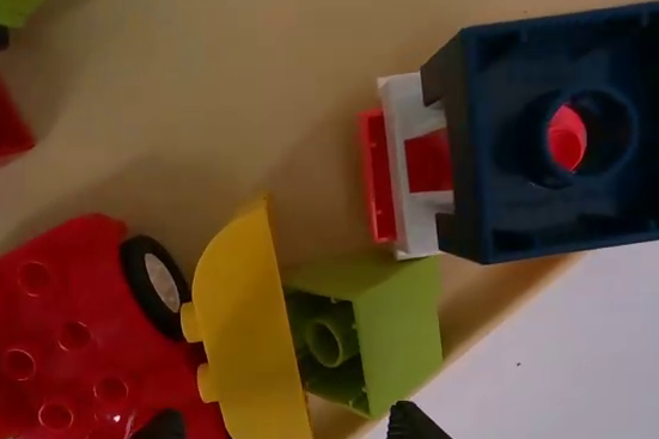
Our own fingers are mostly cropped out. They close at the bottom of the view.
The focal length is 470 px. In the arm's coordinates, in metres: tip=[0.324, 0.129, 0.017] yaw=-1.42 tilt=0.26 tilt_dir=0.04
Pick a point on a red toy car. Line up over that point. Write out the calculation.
Red toy car: at (74, 342)
Going straight down, the gripper lands at: (287, 399)
Error right in the image ≈ -0.050 m
Error up in the image ≈ 0.013 m
Image right, in the arm's axes = (cos(yaw), sin(yaw)) = (cos(-1.42), sin(-1.42)) = (0.150, -0.989)
Image up, in the arm's axes = (-sin(yaw), cos(yaw)) = (0.989, 0.150)
Move = error right × image right + error up × image up = -0.050 × (0.150, -0.989) + 0.013 × (0.989, 0.150) = (0.005, 0.051) m
Goal = tip + move = (0.324, 0.129) + (0.005, 0.051) = (0.329, 0.180) m
Length of the move = √(0.005² + 0.051²) = 0.051 m
Lined up before moving (within 0.02 m)? 0.051 ≥ 0.02, so no
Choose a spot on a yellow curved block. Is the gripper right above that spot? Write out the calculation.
Yellow curved block: at (254, 353)
Going straight down, the gripper lands at: (287, 399)
Error right in the image ≈ -0.007 m
Error up in the image ≈ 0.012 m
Image right, in the arm's axes = (cos(yaw), sin(yaw)) = (cos(-1.42), sin(-1.42)) = (0.150, -0.989)
Image up, in the arm's axes = (-sin(yaw), cos(yaw)) = (0.989, 0.150)
Move = error right × image right + error up × image up = -0.007 × (0.150, -0.989) + 0.012 × (0.989, 0.150) = (0.011, 0.009) m
Goal = tip + move = (0.324, 0.129) + (0.011, 0.009) = (0.335, 0.138) m
Length of the move = √(0.011² + 0.009²) = 0.014 m
Lined up (within 0.02 m)? 0.014 < 0.02, so yes
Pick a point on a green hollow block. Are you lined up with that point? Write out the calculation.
Green hollow block: at (402, 330)
Going straight down, the gripper lands at: (287, 399)
Error right in the image ≈ 0.027 m
Error up in the image ≈ 0.014 m
Image right, in the arm's axes = (cos(yaw), sin(yaw)) = (cos(-1.42), sin(-1.42)) = (0.150, -0.989)
Image up, in the arm's axes = (-sin(yaw), cos(yaw)) = (0.989, 0.150)
Move = error right × image right + error up × image up = 0.027 × (0.150, -0.989) + 0.014 × (0.989, 0.150) = (0.018, -0.025) m
Goal = tip + move = (0.324, 0.129) + (0.018, -0.025) = (0.342, 0.104) m
Length of the move = √(0.018² + (-0.025)²) = 0.031 m
Lined up (within 0.02 m)? 0.031 ≥ 0.02, so no
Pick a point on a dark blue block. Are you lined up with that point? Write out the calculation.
Dark blue block: at (474, 150)
Going straight down, the gripper lands at: (287, 399)
Error right in the image ≈ 0.026 m
Error up in the image ≈ 0.055 m
Image right, in the arm's axes = (cos(yaw), sin(yaw)) = (cos(-1.42), sin(-1.42)) = (0.150, -0.989)
Image up, in the arm's axes = (-sin(yaw), cos(yaw)) = (0.989, 0.150)
Move = error right × image right + error up × image up = 0.026 × (0.150, -0.989) + 0.055 × (0.989, 0.150) = (0.058, -0.017) m
Goal = tip + move = (0.324, 0.129) + (0.058, -0.017) = (0.382, 0.112) m
Length of the move = √(0.058² + (-0.017)²) = 0.060 m
Lined up (within 0.02 m)? 0.060 ≥ 0.02, so no
